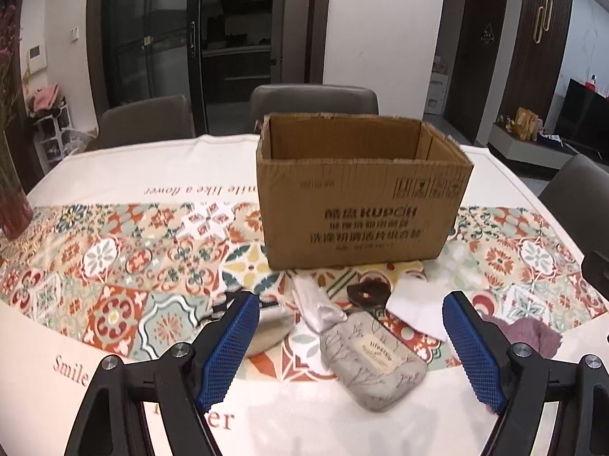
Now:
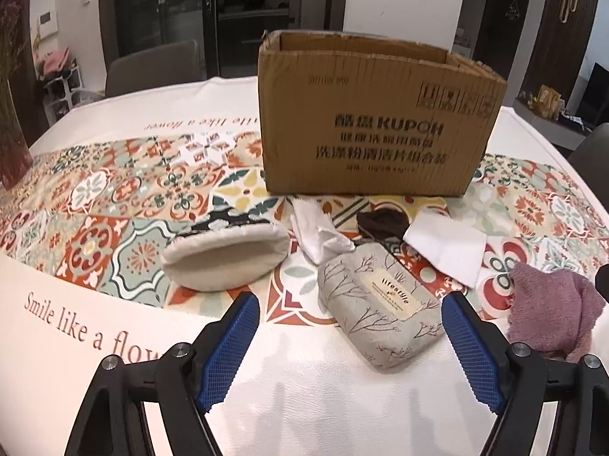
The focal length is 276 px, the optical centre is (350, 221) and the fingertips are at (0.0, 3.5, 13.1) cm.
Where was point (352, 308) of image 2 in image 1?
[349, 369]
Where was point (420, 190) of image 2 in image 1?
[400, 257]
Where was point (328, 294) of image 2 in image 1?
[329, 359]
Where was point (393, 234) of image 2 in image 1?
[378, 303]
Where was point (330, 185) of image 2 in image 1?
[323, 261]
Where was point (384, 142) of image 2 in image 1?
[366, 226]
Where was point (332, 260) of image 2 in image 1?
[330, 330]
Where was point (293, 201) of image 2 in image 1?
[292, 277]
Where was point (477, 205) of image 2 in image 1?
[450, 264]
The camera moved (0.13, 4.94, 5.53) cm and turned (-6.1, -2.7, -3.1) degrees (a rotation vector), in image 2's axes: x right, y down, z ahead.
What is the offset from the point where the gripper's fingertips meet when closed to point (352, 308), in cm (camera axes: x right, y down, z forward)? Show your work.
Same point in image 1: (349, 369)
Lens distortion: too large to triangulate
Estimated depth ≈ 17.4 cm
Right of the camera ≈ 0.1 cm
Down from the camera ≈ 5.7 cm
From the fingertips = (right, down, depth) − fingertips = (0.1, 5.7, 17.4) − (0.0, 3.5, 13.1) = (0.1, 2.2, 4.3) cm
Is that point where the fingertips would close? no
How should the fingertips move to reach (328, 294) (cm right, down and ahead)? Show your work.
Same point in image 1: (329, 359)
Lens distortion: too large to triangulate
Estimated depth ≈ 18.7 cm
Right of the camera ≈ -1.5 cm
Down from the camera ≈ 5.1 cm
From the fingertips = (right, down, depth) − fingertips = (-1.5, 5.1, 18.7) − (0.0, 3.5, 13.1) = (-1.5, 1.6, 5.6) cm
Is that point where the fingertips would close? no
